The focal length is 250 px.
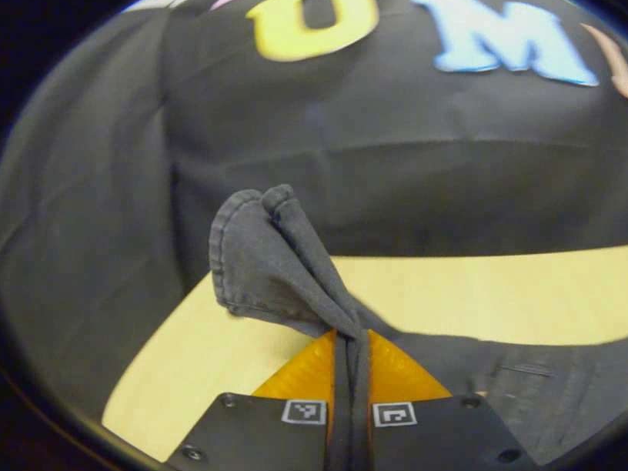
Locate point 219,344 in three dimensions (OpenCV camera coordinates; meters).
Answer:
(-0.159, 0.193, 0.344)

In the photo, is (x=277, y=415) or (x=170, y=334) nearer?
(x=277, y=415)

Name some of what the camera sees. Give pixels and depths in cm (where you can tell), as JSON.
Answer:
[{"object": "fabric", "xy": [539, 384], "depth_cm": 11.3}, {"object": "jeans", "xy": [262, 261]}]

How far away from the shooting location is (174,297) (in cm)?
91.5

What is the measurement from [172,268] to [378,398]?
1.05 metres

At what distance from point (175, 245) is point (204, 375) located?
783mm

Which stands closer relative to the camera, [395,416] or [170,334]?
[395,416]

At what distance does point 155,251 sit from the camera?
84.0 centimetres

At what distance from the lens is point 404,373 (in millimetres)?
82

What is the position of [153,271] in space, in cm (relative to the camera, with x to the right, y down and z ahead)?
(-65.1, 15.6, 83.2)

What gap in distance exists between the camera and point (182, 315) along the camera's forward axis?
430 millimetres

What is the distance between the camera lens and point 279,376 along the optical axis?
8.5cm

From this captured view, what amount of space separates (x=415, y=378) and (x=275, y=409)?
0.06 meters

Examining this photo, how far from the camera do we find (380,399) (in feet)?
0.21

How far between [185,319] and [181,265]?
0.63 metres

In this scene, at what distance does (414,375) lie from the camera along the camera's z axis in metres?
0.08

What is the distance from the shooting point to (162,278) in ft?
2.86
